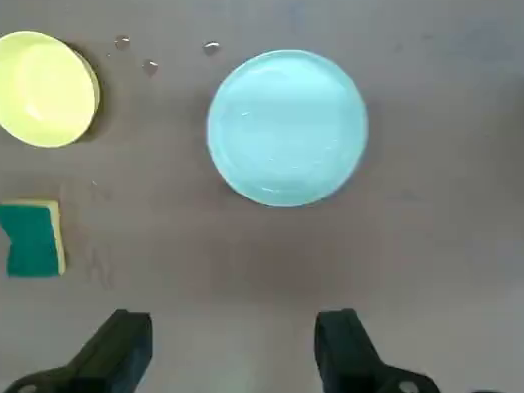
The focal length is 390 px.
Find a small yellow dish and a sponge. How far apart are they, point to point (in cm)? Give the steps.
Small yellow dish: at (39, 87), depth ≈ 43.5 cm
Sponge: at (30, 222), depth ≈ 48.5 cm
Difference across the image ≈ 16.3 cm
Depth difference = 48.5 - 43.5 = 5.0 cm
Distance = sqrt(difference across the image^2 + depth difference^2) = sqrt(16.3^2 + 5.0^2) = 17.0 cm
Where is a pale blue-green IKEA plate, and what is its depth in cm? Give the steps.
Location: (287, 123)
Edges: (208, 128), (367, 128)
Size in the image = 367 - 208 = 159 px
True size ≈ 18.5 cm
Distance = focal length * true size / size in the image = 390 * 18.5 / 159 = 45.4 cm
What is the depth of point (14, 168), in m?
0.48
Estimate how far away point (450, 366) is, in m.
0.60
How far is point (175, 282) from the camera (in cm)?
54.0
